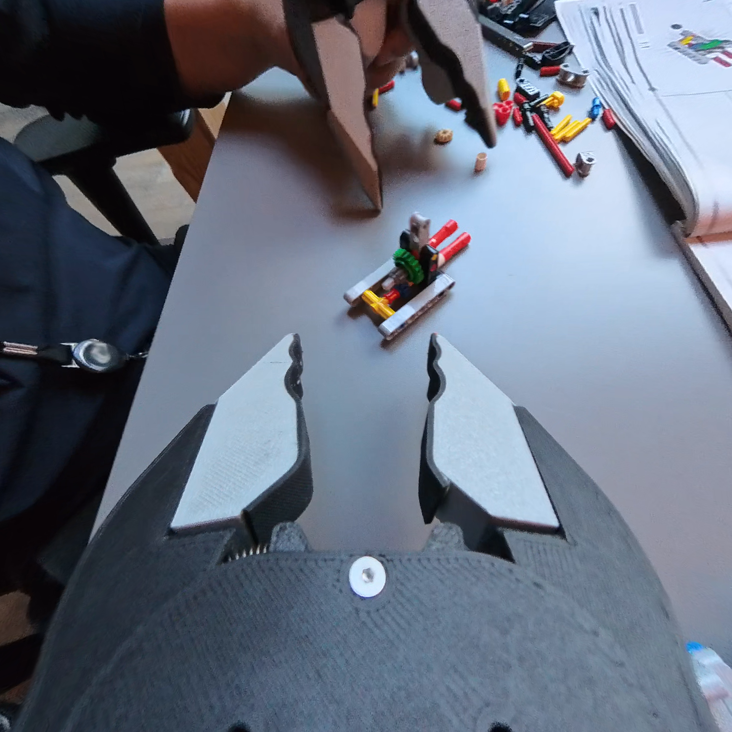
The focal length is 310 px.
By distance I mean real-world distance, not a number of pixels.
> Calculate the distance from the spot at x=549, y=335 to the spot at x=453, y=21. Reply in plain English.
From the spot at x=549, y=335 to the spot at x=453, y=21 it is 0.193 m.
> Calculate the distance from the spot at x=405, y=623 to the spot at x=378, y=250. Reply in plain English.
From the spot at x=405, y=623 to the spot at x=378, y=250 it is 0.203 m.
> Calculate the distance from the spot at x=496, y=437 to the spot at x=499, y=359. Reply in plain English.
From the spot at x=496, y=437 to the spot at x=499, y=359 it is 0.099 m.
